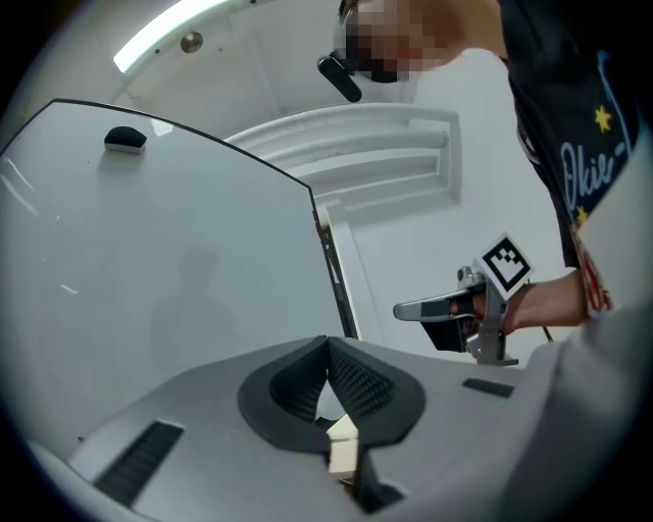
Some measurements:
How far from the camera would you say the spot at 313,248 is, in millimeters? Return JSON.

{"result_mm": 579}

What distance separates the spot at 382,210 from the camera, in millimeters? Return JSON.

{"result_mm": 1013}

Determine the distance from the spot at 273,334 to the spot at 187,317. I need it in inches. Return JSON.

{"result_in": 7.6}

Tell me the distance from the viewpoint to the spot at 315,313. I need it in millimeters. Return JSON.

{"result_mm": 463}

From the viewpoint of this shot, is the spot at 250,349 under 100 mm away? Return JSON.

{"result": false}

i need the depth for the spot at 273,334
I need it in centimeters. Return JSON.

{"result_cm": 33.8}

